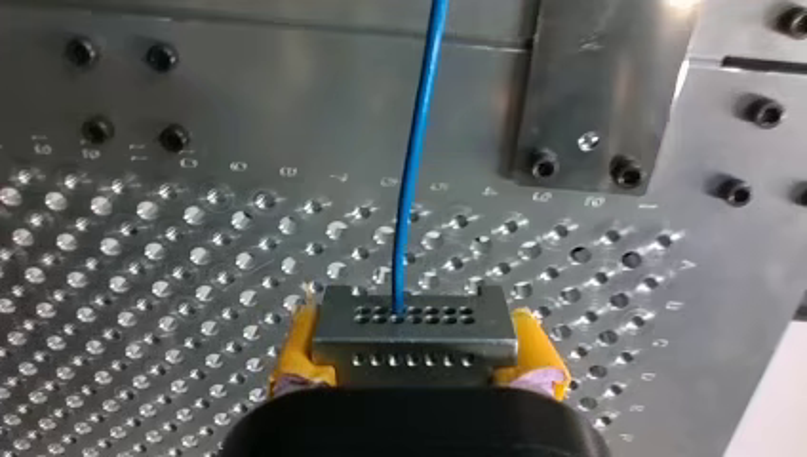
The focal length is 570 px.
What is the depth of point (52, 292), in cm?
26.8
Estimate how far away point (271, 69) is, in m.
0.207
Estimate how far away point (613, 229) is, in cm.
22.6
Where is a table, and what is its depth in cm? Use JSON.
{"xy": [143, 248], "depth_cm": 25.2}
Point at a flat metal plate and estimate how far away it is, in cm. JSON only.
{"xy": [600, 86], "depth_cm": 19.5}
